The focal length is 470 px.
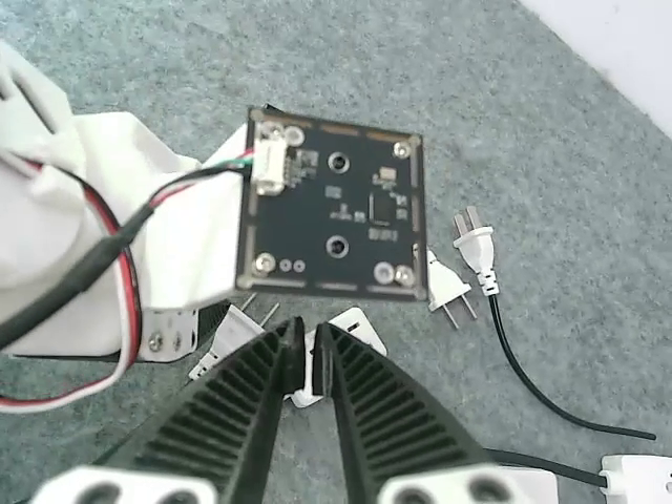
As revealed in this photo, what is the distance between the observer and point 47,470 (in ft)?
0.645

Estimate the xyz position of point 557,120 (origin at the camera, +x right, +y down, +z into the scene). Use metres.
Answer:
(0.159, -0.100, 0.358)

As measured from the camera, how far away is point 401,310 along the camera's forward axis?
265mm

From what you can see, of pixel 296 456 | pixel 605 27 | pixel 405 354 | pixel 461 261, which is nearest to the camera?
pixel 296 456

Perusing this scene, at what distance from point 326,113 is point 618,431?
25.5 centimetres

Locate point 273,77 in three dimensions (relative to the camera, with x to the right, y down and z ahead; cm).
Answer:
(-4.7, -11.4, 30.8)

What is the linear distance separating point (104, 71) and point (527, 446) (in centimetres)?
31.7

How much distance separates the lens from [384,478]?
80 millimetres

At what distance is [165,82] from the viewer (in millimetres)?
285

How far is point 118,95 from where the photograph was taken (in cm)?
27.4

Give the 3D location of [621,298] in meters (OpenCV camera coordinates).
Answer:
(0.176, 0.030, 0.305)

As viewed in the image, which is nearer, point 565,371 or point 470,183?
point 565,371

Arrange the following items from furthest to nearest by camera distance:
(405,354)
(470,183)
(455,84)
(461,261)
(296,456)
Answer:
(455,84)
(470,183)
(461,261)
(405,354)
(296,456)

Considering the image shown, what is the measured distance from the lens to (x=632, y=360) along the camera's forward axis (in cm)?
28.8

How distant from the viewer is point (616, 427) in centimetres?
26.5

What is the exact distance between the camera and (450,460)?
82 mm

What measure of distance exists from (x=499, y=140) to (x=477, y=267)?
11.0cm

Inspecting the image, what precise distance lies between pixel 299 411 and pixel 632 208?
0.904ft

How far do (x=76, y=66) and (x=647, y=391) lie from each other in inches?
15.21

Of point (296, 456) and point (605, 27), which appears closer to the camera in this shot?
point (296, 456)

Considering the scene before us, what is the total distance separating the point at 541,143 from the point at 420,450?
1.020 ft

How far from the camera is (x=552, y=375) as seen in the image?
0.891 ft

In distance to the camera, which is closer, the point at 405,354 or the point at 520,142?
the point at 405,354
